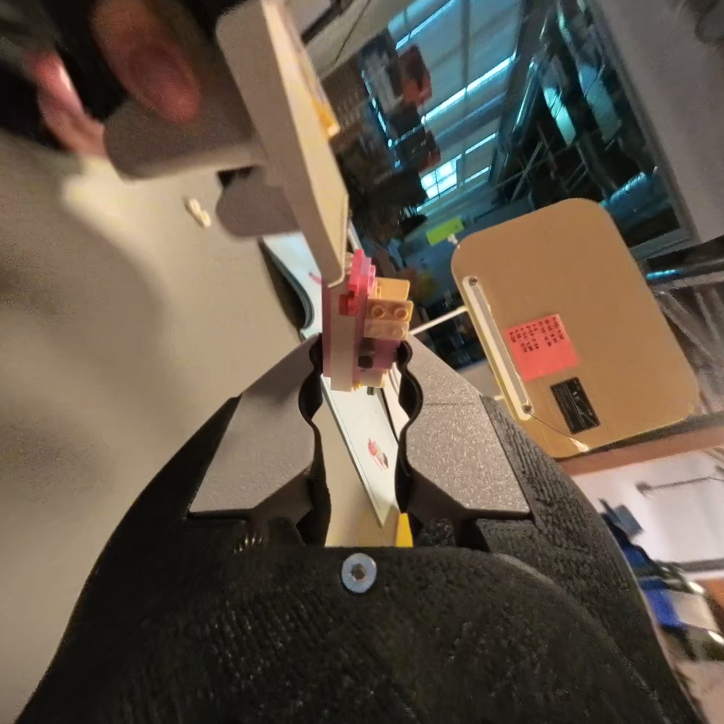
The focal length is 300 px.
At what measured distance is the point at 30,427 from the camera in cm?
10.0

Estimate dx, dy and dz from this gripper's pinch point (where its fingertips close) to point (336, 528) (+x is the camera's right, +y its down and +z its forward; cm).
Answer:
(-1.9, 13.6, 7.1)

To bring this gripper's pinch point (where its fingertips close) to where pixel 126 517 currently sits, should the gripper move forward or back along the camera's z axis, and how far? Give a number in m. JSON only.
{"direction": "back", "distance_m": 0.091}

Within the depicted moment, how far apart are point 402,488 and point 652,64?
11.244 ft

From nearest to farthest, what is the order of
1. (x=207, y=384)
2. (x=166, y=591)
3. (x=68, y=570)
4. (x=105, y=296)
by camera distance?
1. (x=166, y=591)
2. (x=68, y=570)
3. (x=105, y=296)
4. (x=207, y=384)

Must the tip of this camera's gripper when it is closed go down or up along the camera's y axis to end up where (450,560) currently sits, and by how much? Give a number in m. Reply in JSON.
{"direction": "down", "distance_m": 0.047}

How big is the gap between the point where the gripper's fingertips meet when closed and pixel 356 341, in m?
0.039

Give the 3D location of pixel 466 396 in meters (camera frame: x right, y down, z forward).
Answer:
(0.032, 0.011, 0.094)

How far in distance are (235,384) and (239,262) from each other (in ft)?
0.348

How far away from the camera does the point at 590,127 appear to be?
328.4 centimetres

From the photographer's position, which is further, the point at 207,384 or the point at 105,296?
the point at 207,384

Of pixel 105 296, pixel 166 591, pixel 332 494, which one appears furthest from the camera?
pixel 332 494

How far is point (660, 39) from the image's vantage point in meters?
2.011

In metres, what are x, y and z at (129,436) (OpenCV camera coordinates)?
(-0.096, 0.031, 0.125)

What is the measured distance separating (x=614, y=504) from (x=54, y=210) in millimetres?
5635

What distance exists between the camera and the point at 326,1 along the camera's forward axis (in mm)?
2471

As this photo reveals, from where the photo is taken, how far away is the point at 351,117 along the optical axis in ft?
10.892

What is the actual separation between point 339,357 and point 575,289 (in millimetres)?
456

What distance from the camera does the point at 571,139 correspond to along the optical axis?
363.0cm

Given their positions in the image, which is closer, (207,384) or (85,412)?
(85,412)

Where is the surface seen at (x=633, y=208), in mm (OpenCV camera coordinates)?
(2934, -1658, 3285)

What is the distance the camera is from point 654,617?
60.33 inches

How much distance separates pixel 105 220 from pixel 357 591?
19.5 cm

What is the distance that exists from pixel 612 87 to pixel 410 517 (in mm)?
4102

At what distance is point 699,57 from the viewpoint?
1.967m

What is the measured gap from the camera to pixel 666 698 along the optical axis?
41 millimetres
